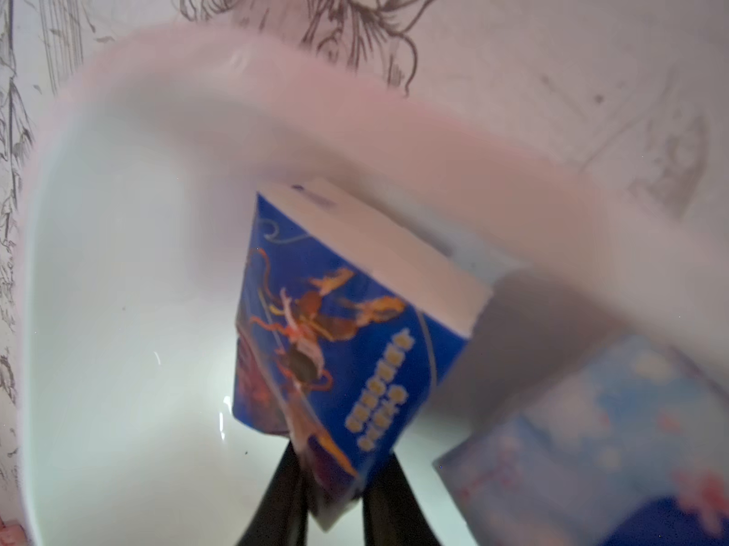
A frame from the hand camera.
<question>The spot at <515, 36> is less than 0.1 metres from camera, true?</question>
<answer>yes</answer>
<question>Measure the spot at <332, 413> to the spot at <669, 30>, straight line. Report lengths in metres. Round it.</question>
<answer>0.10</answer>
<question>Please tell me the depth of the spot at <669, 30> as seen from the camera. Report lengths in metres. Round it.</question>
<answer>0.07</answer>
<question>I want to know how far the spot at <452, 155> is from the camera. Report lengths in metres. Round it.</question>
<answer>0.08</answer>
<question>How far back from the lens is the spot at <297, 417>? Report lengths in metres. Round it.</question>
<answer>0.07</answer>
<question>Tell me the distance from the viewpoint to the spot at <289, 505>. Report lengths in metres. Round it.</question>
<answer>0.06</answer>
